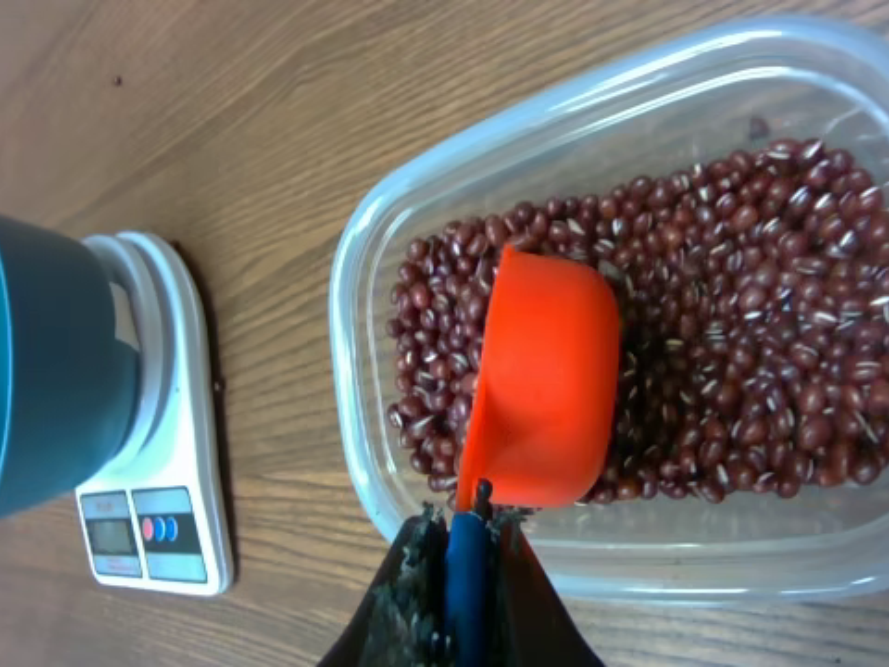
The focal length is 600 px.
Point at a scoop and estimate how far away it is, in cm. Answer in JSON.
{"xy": [541, 419], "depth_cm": 12.7}
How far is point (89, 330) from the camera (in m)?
0.292
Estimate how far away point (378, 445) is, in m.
0.181
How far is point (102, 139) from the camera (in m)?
0.451
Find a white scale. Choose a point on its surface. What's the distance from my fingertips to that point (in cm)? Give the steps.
Where the fingertips would meet: pixel (479, 551), depth ≈ 9.5 cm
White scale: pixel (149, 501), depth ≈ 35.2 cm
Forward = object depth - fingertip depth = 35.2 - 9.5 = 25.7 cm
Right of the fingertips ≈ -19.5 cm
Down from the fingertips ≈ 6.6 cm
Straight-line distance = √(forward² + right² + down²) = √(25.7² + (-19.5)² + 6.6²) = 32.9 cm
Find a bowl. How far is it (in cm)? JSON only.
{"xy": [673, 108], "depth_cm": 13.8}
